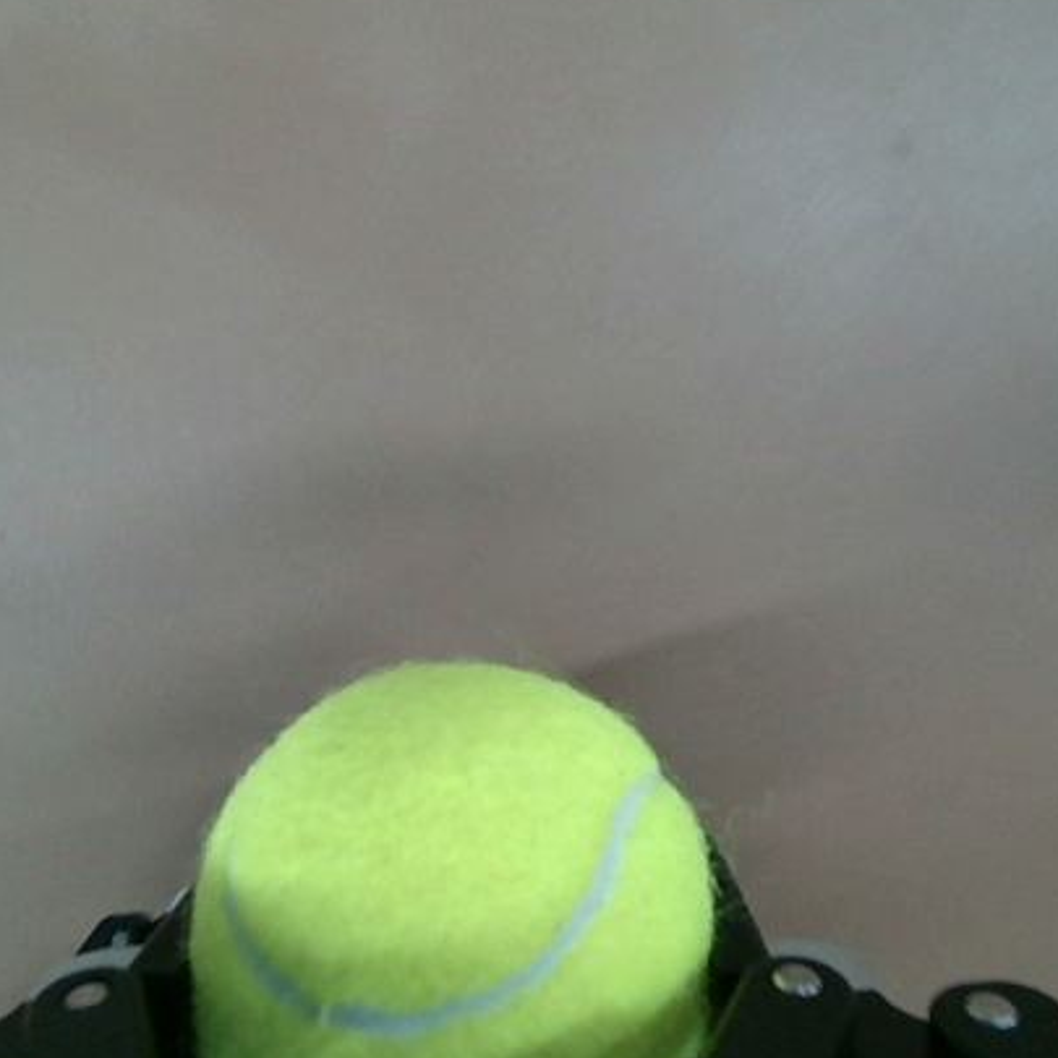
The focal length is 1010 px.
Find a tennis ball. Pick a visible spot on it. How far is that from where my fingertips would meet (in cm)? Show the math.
Where the fingertips would meet: at (469, 876), depth ~ 16.4 cm
Tennis ball: at (453, 936), depth ~ 10.4 cm
Forward = object depth - fingertip depth = 10.4 - 16.4 = -6.0 cm
Right of the fingertips ~ 0.2 cm
Down from the fingertips ~ -1.5 cm
Distance = sqrt(forward**2 + right**2 + down**2) = sqrt((-6.0)**2 + 0.2**2 + (-1.5)**2) = 6.2 cm
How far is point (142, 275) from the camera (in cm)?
42.4
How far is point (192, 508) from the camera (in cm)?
43.7
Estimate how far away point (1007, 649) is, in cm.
42.2
